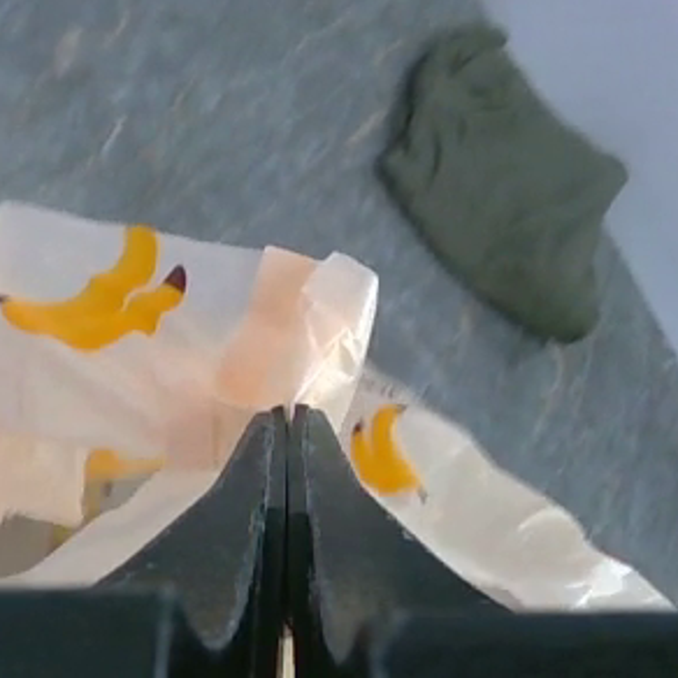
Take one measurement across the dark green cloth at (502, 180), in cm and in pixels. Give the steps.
True size ≈ 24.0 cm
Edges: (408, 77), (598, 285)
Apparent size = √((598 − 408)² + (285 − 77)²) = 282 px
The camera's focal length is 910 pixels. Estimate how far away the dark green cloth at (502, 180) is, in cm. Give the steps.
Depth = focal length × true size ÷ apparent size = 910 × 24.0 ÷ 282 = 77.4 cm
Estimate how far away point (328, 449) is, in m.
0.12
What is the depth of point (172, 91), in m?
0.63
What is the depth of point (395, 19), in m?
0.82
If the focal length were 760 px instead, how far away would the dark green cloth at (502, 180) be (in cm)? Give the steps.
Depth = focal length × true size ÷ apparent size = 760 × 24.0 ÷ 282 = 64.7 cm
